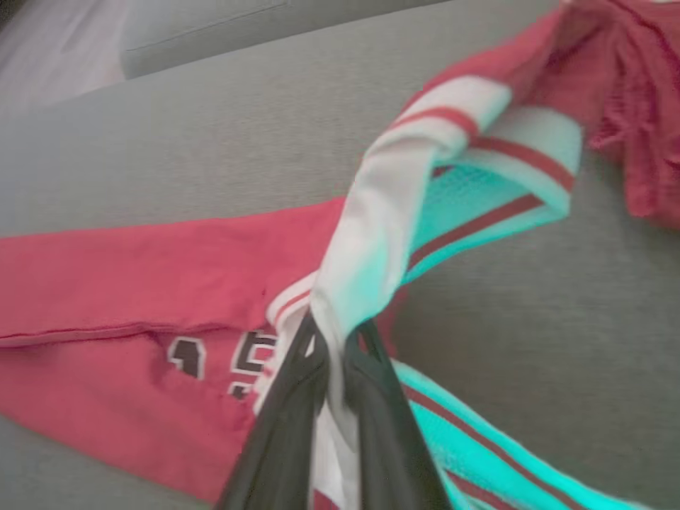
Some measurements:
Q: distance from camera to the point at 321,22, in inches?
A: The camera is 18.9 inches from the point at 321,22.
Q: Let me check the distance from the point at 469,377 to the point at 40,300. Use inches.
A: The distance is about 11.0 inches.
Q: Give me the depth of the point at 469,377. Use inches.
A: Looks like 6.3 inches.
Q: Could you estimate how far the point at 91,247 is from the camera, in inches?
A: The depth is 9.6 inches.
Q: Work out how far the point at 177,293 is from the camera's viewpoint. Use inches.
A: It's about 8.2 inches away.
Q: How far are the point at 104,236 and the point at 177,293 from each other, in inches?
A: I get 3.4 inches.
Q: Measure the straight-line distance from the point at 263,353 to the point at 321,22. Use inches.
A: Roughly 18.4 inches in a straight line.
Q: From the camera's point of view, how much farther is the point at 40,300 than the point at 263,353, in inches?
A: The gap is 2.0 inches.
